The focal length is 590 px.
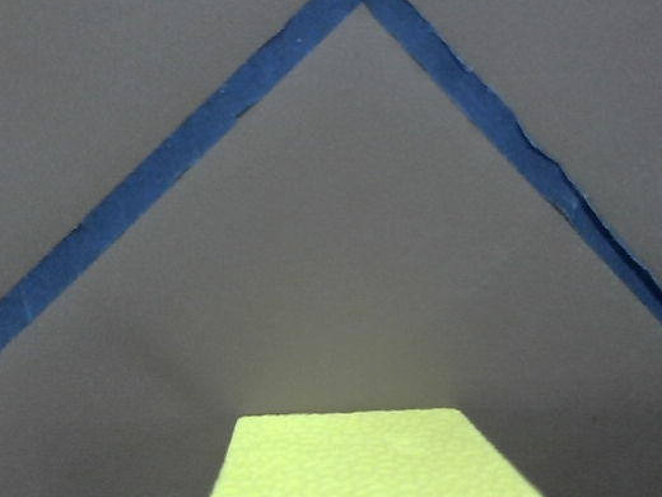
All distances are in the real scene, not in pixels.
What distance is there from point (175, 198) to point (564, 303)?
10.8cm

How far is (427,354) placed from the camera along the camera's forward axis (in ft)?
0.520

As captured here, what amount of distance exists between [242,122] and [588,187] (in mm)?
94

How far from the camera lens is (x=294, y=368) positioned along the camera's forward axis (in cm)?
15.7

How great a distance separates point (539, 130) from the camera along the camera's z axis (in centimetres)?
15.9

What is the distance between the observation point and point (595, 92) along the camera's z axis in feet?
0.524

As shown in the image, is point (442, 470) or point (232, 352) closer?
point (442, 470)

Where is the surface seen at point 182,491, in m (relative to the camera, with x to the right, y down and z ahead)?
(-0.040, 0.065, 0.156)

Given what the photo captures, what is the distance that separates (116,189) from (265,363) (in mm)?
60

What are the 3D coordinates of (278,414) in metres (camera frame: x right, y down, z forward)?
(-0.014, 0.044, 0.157)

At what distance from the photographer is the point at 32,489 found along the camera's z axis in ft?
0.506

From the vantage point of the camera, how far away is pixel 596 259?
0.160 metres

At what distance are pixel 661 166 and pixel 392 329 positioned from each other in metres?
0.085

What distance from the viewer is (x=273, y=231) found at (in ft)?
0.513

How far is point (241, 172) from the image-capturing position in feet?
0.512

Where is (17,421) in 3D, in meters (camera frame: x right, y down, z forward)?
(-0.083, 0.045, 0.154)

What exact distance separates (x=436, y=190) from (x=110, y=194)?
8.6 centimetres

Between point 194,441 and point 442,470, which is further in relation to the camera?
point 194,441

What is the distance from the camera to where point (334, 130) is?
0.515 feet

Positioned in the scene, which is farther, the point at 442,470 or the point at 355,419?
the point at 355,419
